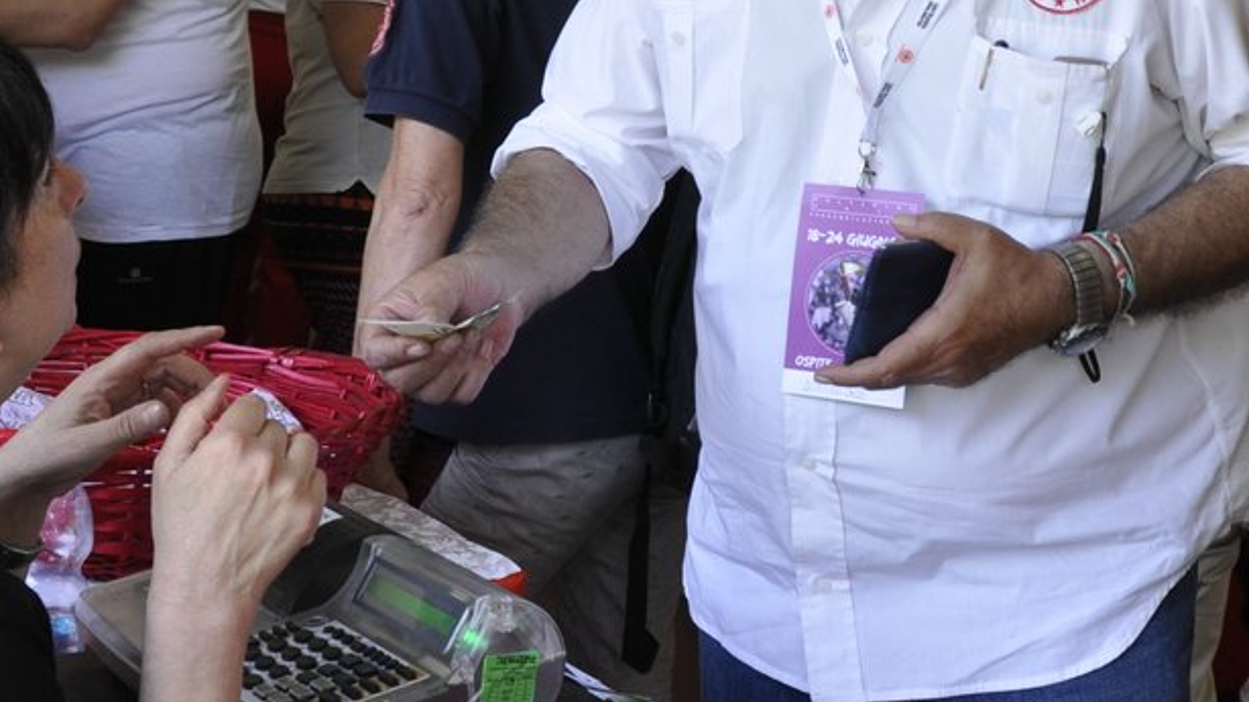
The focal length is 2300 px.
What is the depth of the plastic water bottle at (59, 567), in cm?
197.0
